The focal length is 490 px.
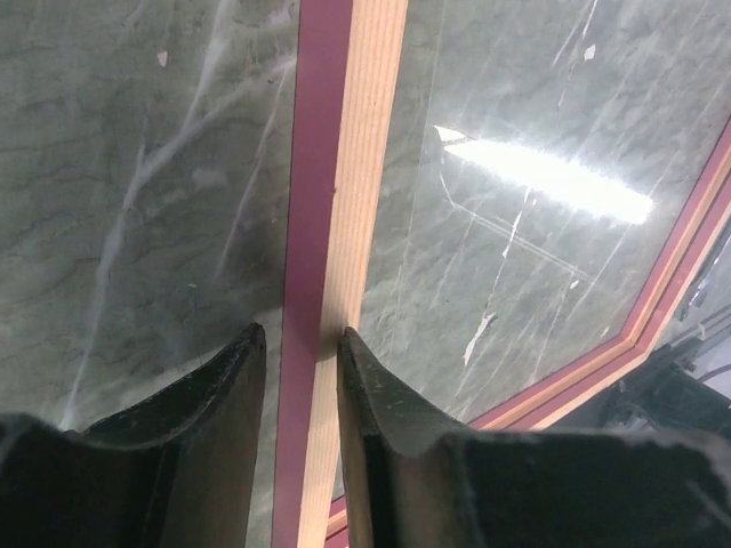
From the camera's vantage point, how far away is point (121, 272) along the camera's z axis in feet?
0.381

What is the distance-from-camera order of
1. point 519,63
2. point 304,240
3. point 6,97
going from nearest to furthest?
point 6,97
point 304,240
point 519,63

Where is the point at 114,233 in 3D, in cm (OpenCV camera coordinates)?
(-5.9, -1.0, 11.1)

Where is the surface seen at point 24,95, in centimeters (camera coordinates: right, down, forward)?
(-6.4, -3.4, 8.7)

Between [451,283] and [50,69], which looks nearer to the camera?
[50,69]

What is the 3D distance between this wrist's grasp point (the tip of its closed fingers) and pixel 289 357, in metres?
0.019

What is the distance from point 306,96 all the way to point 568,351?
295mm

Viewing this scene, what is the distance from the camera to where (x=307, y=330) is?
15.1 centimetres

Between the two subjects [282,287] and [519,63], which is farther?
[519,63]

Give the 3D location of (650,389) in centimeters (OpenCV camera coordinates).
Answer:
(29.6, 12.1, 53.9)

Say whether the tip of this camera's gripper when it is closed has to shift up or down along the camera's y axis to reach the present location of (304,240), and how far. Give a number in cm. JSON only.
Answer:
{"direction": "up", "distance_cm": 2.8}

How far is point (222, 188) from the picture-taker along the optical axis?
0.403 ft

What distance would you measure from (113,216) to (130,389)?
5.4 cm

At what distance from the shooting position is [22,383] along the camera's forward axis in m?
0.113

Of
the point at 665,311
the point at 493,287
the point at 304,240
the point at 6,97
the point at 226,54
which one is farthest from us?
the point at 665,311

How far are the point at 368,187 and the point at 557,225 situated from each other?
0.480 feet

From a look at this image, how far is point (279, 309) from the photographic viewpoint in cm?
15.7

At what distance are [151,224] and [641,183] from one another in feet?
0.887

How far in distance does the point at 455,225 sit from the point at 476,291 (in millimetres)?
48

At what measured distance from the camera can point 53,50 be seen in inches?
3.40

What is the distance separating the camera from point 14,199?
3.68 inches

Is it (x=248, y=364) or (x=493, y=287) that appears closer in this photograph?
(x=248, y=364)

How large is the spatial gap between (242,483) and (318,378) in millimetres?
57

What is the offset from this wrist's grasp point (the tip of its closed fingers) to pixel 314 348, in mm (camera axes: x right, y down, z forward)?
(4, 5, 3)

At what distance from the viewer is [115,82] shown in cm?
9.6

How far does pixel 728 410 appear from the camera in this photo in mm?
506

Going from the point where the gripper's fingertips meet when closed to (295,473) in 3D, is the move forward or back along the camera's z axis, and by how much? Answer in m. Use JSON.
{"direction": "forward", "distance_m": 0.037}
